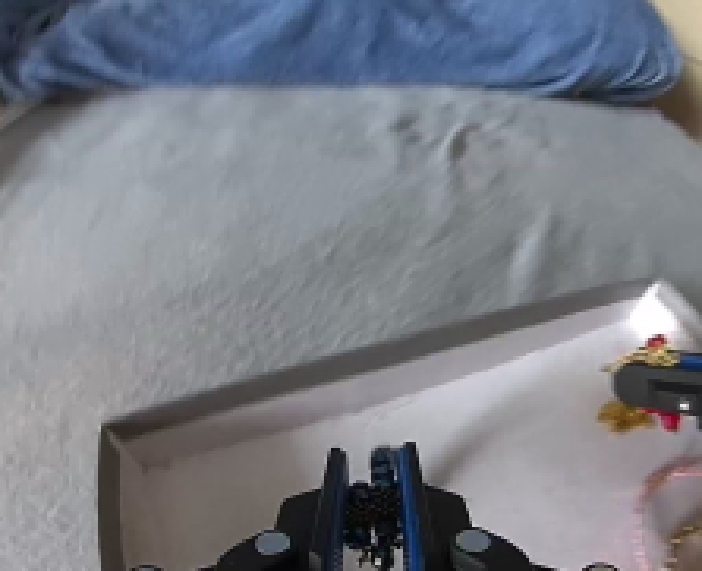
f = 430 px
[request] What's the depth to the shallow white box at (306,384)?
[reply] 15.6 cm
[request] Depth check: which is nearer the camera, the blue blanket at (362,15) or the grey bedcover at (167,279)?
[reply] the grey bedcover
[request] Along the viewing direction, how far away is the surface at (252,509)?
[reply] 14.3 cm
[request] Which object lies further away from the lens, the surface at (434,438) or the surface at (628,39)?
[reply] the surface at (628,39)
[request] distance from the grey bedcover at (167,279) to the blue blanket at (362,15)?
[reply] 55.9 cm
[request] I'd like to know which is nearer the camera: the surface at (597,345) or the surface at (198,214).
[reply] the surface at (597,345)
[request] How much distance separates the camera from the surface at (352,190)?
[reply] 31.5 cm
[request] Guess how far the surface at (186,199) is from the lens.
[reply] 30.5 cm
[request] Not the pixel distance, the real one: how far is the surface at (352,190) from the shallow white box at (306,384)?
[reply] 19.3 cm
